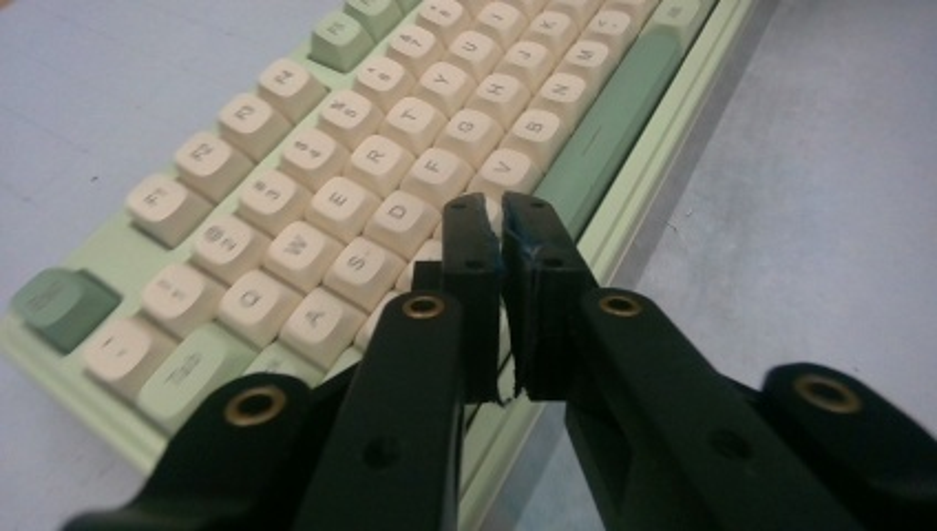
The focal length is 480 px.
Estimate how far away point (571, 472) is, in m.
0.127
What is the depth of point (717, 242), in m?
0.156
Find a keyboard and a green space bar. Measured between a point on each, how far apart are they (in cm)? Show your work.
Keyboard: pixel (443, 98), depth: about 15.9 cm
Green space bar: pixel (591, 160), depth: about 14.2 cm
Difference across the image: about 5.1 cm
Depth difference = 15.9 - 14.2 = 1.7 cm
Distance = sqrt(difference across the image^2 + depth difference^2) = sqrt(5.1^2 + 1.7^2) = 5.4 cm
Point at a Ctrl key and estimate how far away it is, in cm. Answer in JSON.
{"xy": [62, 304], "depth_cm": 12.6}
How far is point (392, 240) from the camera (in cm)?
13.5
